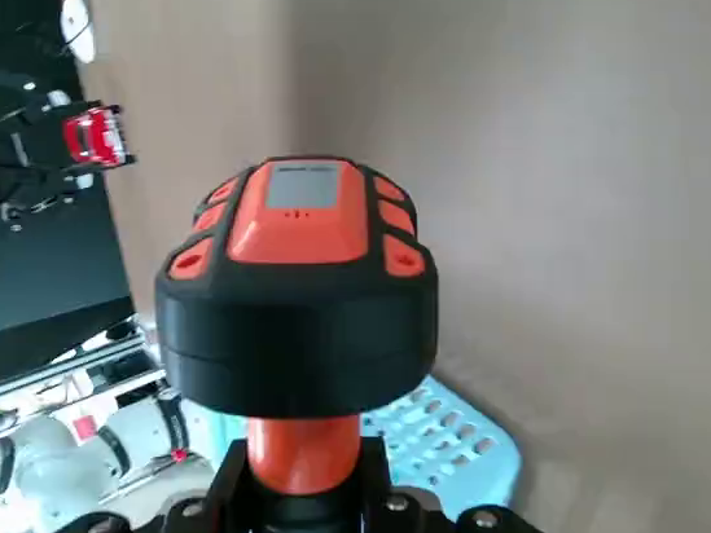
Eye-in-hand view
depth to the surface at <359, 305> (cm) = 10.5
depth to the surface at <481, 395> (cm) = 47.2
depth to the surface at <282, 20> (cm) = 53.9
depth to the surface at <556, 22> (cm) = 32.3
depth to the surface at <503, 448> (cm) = 44.0
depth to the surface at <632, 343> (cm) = 34.2
